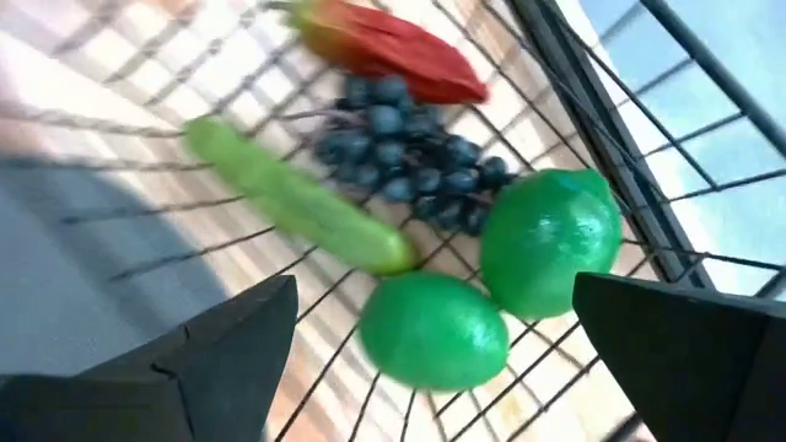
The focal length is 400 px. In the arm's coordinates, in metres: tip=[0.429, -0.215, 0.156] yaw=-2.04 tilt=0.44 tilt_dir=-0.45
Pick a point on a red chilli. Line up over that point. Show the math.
Red chilli: at (399, 55)
Going straight down, the gripper lands at: (421, 269)
Offset right in the picture: about -0.013 m
Offset up in the picture: about 0.121 m
Picture right, in the arm's axes = (cos(yaw), sin(yaw)) = (cos(-2.04), sin(-2.04)) = (-0.452, -0.892)
Picture up, in the arm's axes = (-sin(yaw), cos(yaw)) = (0.892, -0.452)
Move = offset right * picture right + offset up * picture up = -0.013 * (-0.452, -0.892) + 0.121 * (0.892, -0.452) = (0.114, -0.043) m
Target = tip + move = (0.429, -0.215) + (0.114, -0.043) = (0.543, -0.258) m
Length of the move = sqrt(0.114^2 + (-0.043)^2) = 0.122 m
Lined up before the move (within 0.02 m)? 0.122 >= 0.02, so no
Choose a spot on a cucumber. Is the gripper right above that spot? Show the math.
Cucumber: at (301, 201)
Going straight down, the gripper lands at: (421, 269)
Offset right in the picture: about -0.069 m
Offset up in the picture: about 0.039 m
Picture right, in the arm's axes = (cos(yaw), sin(yaw)) = (cos(-2.04), sin(-2.04)) = (-0.452, -0.892)
Picture up, in the arm's axes = (-sin(yaw), cos(yaw)) = (0.892, -0.452)
Move = offset right * picture right + offset up * picture up = -0.069 * (-0.452, -0.892) + 0.039 * (0.892, -0.452) = (0.066, 0.044) m
Target = tip + move = (0.429, -0.215) + (0.066, 0.044) = (0.495, -0.171) m
Length of the move = sqrt(0.066^2 + 0.044^2) = 0.079 m
Lined up (within 0.02 m)? 0.079 >= 0.02, so no
